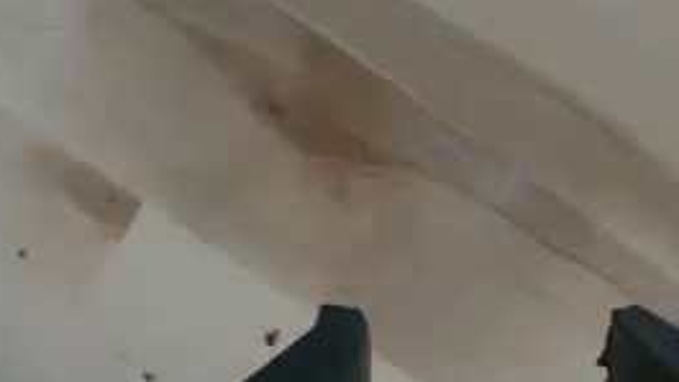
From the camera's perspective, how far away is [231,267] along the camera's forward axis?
15.3 centimetres

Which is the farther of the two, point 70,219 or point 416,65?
point 70,219

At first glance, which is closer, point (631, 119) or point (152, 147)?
point (631, 119)

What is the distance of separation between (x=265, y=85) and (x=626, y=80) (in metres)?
0.058

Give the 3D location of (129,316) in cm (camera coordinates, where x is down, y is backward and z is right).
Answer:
(2.4, -16.2, -3.9)

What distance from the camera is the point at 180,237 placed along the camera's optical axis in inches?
6.04

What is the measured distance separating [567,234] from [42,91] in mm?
93

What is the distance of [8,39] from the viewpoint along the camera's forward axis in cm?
14.9

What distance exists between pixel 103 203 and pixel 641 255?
94 millimetres

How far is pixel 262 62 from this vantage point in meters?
0.138

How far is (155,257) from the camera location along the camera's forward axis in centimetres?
15.6

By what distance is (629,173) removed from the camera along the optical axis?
0.421 ft

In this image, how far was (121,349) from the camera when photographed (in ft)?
0.542

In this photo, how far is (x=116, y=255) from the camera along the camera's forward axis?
158mm

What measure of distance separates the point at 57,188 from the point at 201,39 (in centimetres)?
4.1

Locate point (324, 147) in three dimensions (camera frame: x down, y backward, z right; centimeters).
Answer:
(-0.7, -14.0, -0.2)

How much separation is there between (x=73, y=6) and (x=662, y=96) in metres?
0.096

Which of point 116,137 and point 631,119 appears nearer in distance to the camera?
point 631,119

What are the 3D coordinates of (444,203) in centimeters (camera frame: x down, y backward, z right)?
(0.2, -13.8, 1.8)

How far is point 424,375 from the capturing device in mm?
150

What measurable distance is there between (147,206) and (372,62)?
0.050 meters
